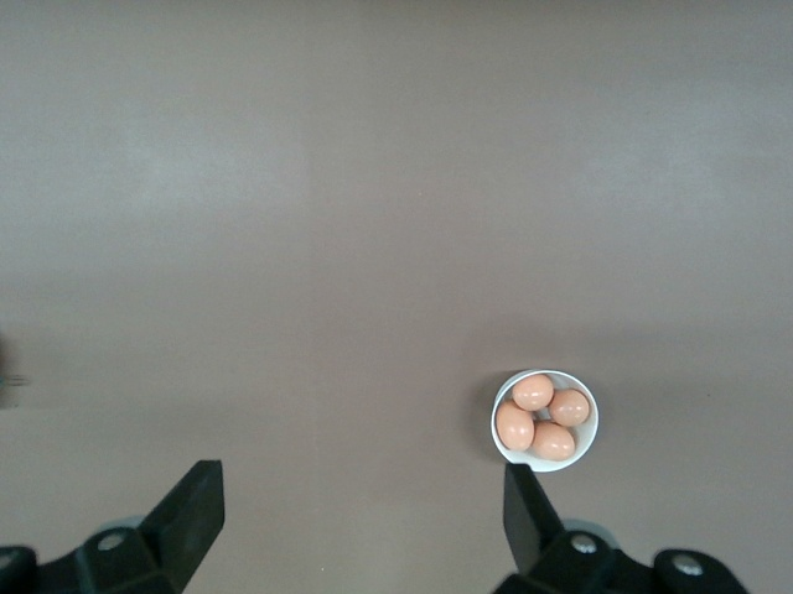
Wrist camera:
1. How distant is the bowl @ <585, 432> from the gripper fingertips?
44.2 centimetres
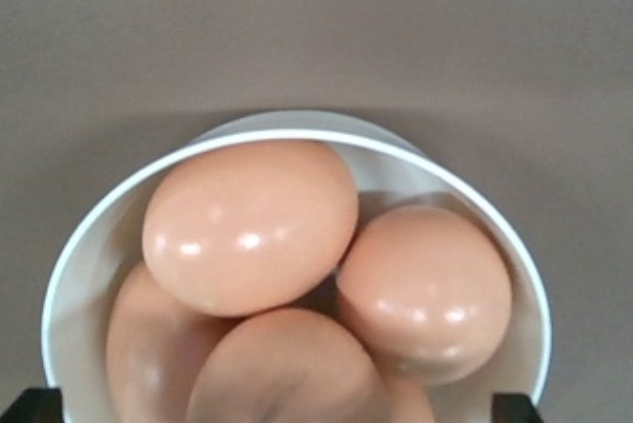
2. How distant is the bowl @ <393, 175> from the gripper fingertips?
6.3 centimetres
